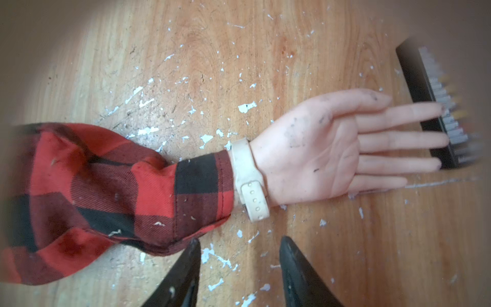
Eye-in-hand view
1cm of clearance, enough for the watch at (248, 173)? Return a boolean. false
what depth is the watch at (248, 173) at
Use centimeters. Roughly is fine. It's roughly 13cm from the lens.
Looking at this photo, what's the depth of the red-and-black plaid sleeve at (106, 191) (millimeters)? Looks like 112mm.
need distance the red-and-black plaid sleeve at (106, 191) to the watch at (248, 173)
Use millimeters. approx 94mm
